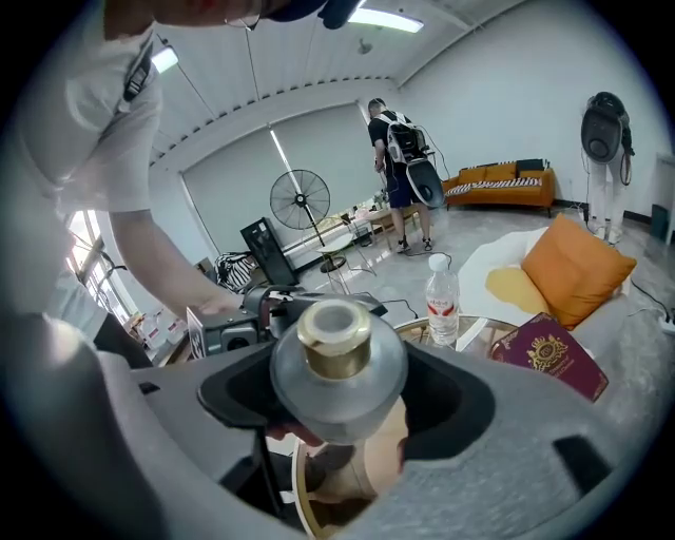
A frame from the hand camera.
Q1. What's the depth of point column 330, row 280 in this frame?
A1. 206.9 cm.

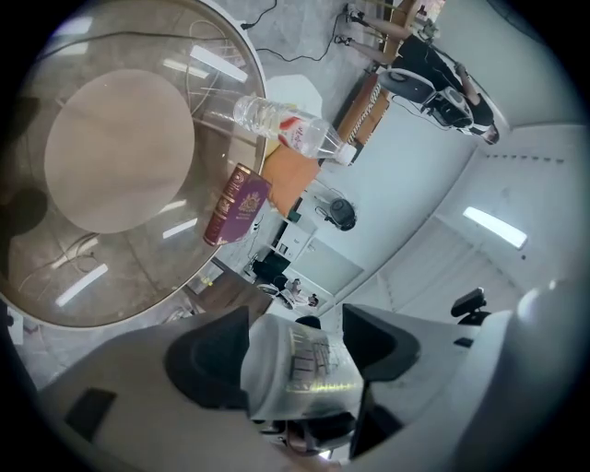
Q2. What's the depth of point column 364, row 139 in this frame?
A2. 221.5 cm.

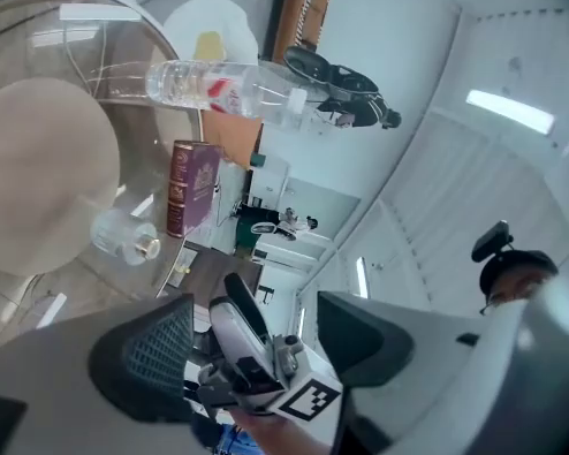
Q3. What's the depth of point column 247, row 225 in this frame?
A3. 368.9 cm.

